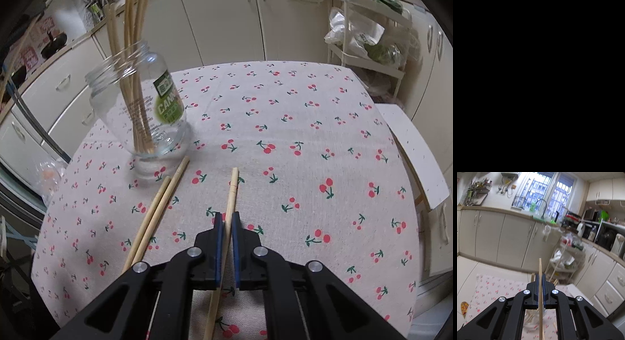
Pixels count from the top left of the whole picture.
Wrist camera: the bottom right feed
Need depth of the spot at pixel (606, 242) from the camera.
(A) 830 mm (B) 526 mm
(A) 830 mm

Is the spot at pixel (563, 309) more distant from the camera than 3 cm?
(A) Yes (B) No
(A) Yes

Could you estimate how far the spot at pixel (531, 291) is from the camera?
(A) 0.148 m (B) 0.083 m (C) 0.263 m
(B) 0.083 m

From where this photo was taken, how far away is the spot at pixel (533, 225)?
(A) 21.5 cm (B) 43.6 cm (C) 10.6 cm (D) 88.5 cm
(D) 88.5 cm

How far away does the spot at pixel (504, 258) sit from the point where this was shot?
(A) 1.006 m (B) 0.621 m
(A) 1.006 m

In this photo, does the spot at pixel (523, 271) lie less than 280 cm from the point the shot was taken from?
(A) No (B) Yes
(B) Yes

